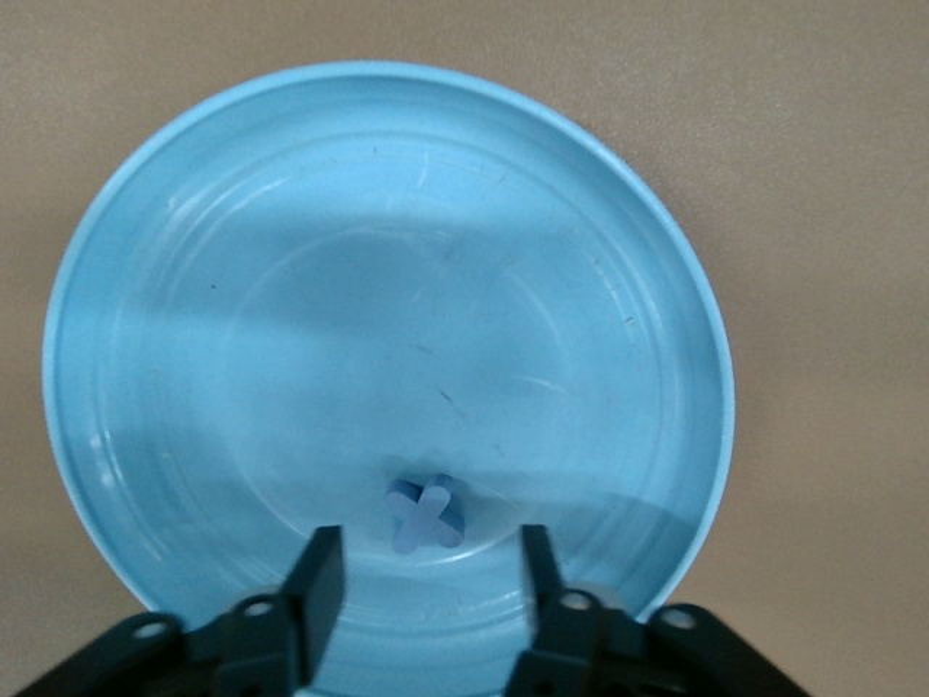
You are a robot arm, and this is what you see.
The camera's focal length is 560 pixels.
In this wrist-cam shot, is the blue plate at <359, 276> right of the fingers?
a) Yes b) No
b) No
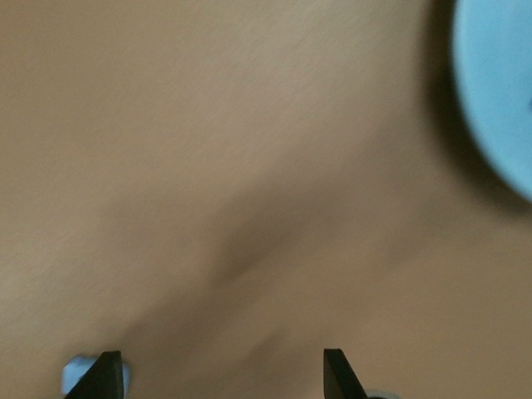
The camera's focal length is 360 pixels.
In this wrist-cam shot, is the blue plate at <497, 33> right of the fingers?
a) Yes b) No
a) Yes
